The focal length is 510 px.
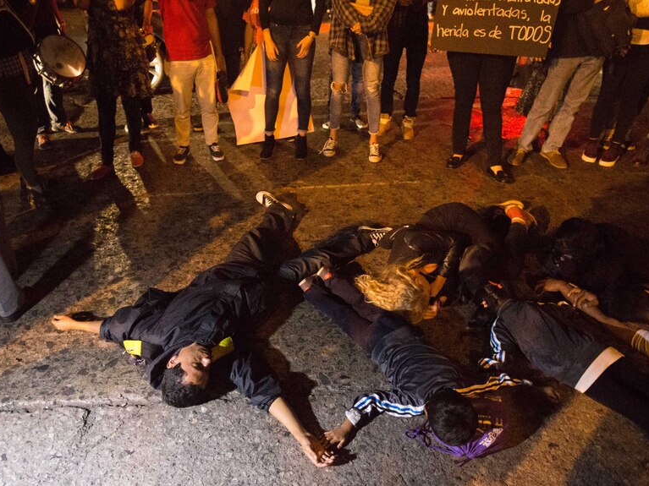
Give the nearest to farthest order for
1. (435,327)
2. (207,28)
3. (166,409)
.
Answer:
(166,409)
(435,327)
(207,28)

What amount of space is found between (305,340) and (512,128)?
4.35 m

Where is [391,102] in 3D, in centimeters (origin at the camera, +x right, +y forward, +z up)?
(77, 586, 162)

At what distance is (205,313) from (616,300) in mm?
2628

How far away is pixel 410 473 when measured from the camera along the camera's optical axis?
104 inches

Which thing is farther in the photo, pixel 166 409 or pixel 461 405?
pixel 166 409

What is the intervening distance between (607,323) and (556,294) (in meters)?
0.37

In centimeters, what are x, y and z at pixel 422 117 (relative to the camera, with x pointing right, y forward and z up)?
(125, 643, 160)

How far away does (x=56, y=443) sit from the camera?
273cm

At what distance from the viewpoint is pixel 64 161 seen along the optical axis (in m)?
5.22

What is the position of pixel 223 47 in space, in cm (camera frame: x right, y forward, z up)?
(-125, 632, 244)

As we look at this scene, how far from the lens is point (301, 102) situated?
5.14 meters

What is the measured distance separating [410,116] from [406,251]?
9.11ft

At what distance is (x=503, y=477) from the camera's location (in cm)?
264

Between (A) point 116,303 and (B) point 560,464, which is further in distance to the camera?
(A) point 116,303

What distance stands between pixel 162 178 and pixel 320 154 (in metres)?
1.67

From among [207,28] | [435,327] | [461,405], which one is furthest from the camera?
[207,28]

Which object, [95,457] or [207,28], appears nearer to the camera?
[95,457]

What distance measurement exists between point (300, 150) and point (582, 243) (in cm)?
301

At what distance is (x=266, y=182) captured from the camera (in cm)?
496

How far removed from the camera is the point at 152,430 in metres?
2.81

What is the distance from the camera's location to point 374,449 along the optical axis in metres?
2.76

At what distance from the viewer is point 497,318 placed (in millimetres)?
3120
